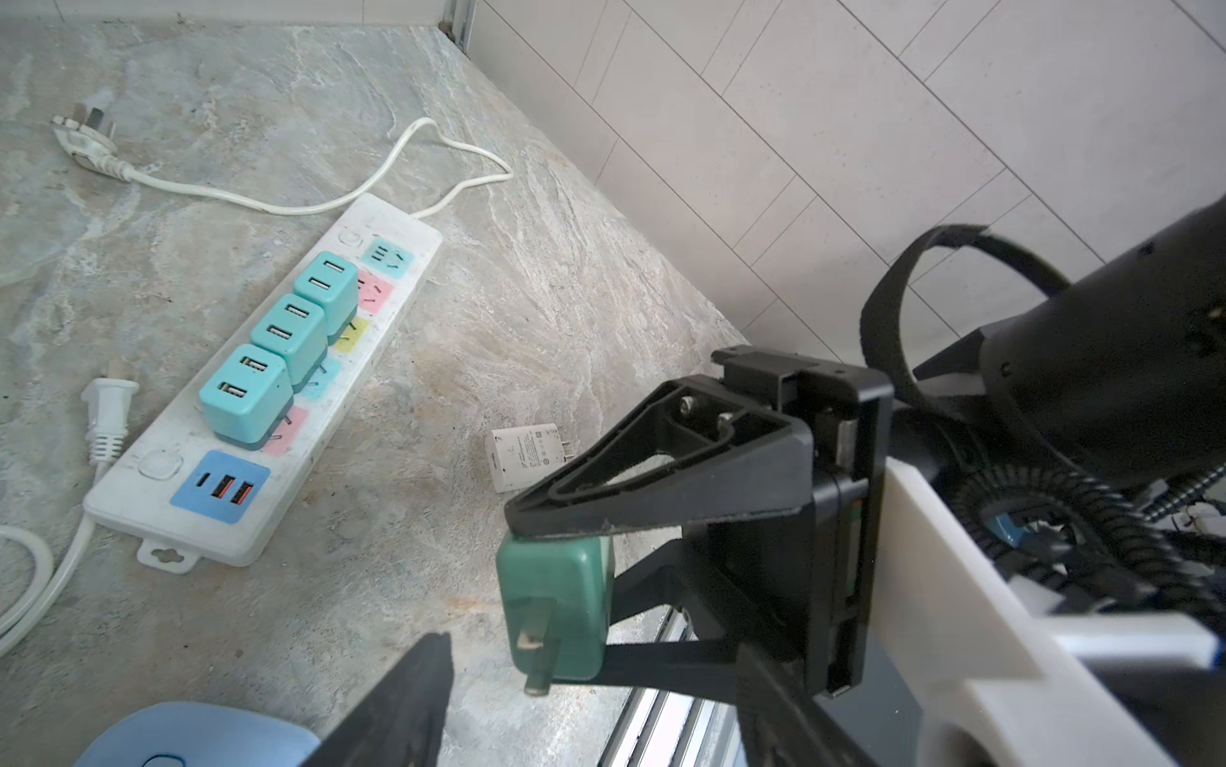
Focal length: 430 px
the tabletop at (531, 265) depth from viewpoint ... 493 millimetres
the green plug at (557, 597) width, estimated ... 30 millimetres
